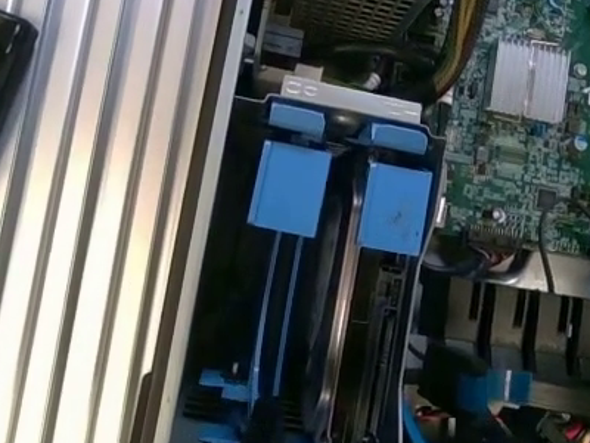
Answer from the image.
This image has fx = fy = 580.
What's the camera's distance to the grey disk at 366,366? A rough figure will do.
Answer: 18 cm
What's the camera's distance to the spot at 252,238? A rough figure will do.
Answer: 19 cm
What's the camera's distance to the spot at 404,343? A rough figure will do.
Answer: 18 cm
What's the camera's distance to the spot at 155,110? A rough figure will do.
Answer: 33 cm
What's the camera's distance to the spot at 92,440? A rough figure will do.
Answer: 33 cm
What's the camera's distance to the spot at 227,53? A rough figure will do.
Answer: 16 cm
